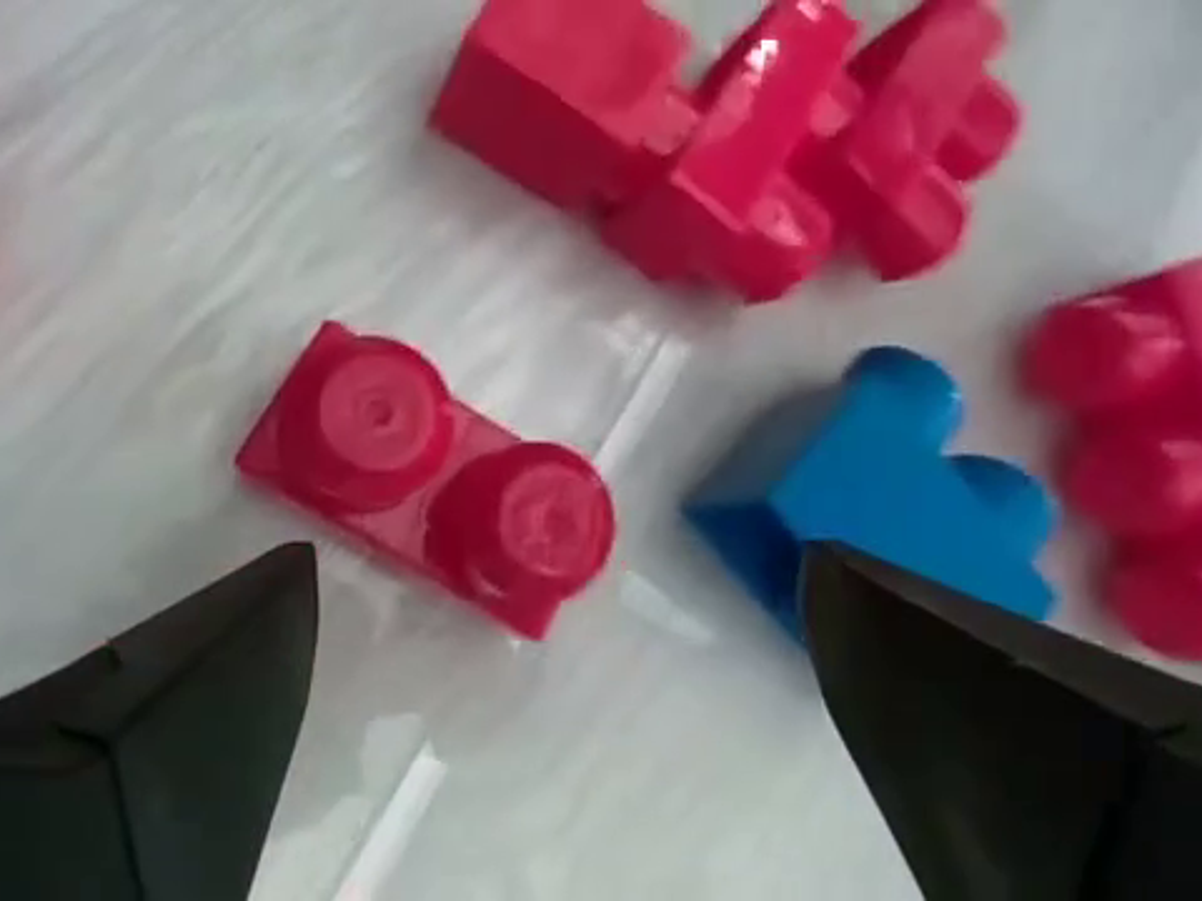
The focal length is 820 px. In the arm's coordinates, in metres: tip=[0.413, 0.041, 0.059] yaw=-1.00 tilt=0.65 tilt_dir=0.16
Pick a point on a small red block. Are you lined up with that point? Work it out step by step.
Small red block: at (1150, 354)
Spot straight below the gripper: (485, 602)
Gap right in the picture: about 0.165 m
Gap up in the picture: about 0.061 m
Picture right, in the arm's axes = (cos(yaw), sin(yaw)) = (cos(-1.00), sin(-1.00)) = (0.540, -0.841)
Picture up, in the arm's axes = (-sin(yaw), cos(yaw)) = (0.841, 0.540)
Move = gap right * picture right + gap up * picture up = 0.165 * (0.540, -0.841) + 0.061 * (0.841, 0.540) = (0.140, -0.106) m
Target = tip + move = (0.413, 0.041) + (0.140, -0.106) = (0.553, -0.065) m
Distance to move = sqrt(0.140^2 + (-0.106)^2) = 0.176 m
Lined up (within 0.02 m)? 0.176 >= 0.02, so no
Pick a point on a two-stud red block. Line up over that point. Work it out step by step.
Two-stud red block: at (817, 148)
Spot straight below the gripper: (485, 602)
Gap right in the picture: about 0.072 m
Gap up in the picture: about 0.097 m
Picture right, in the arm's axes = (cos(yaw), sin(yaw)) = (cos(-1.00), sin(-1.00)) = (0.540, -0.841)
Picture up, in the arm's axes = (-sin(yaw), cos(yaw)) = (0.841, 0.540)
Move = gap right * picture right + gap up * picture up = 0.072 * (0.540, -0.841) + 0.097 * (0.841, 0.540) = (0.120, -0.008) m
Target = tip + move = (0.413, 0.041) + (0.120, -0.008) = (0.533, 0.033) m
Distance to move = sqrt(0.120^2 + (-0.008)^2) = 0.120 m
Already lined up (within 0.02 m)? 0.120 >= 0.02, so no
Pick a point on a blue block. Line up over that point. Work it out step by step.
Blue block: at (840, 474)
Spot straight below the gripper: (485, 602)
Gap right in the picture: about 0.071 m
Gap up in the picture: about 0.025 m
Picture right, in the arm's axes = (cos(yaw), sin(yaw)) = (cos(-1.00), sin(-1.00)) = (0.540, -0.841)
Picture up, in the arm's axes = (-sin(yaw), cos(yaw)) = (0.841, 0.540)
Move = gap right * picture right + gap up * picture up = 0.071 * (0.540, -0.841) + 0.025 * (0.841, 0.540) = (0.059, -0.046) m
Target = tip + move = (0.413, 0.041) + (0.059, -0.046) = (0.472, -0.005) m
Distance to move = sqrt(0.059^2 + (-0.046)^2) = 0.075 m
Already lined up (within 0.02 m)? 0.075 >= 0.02, so no
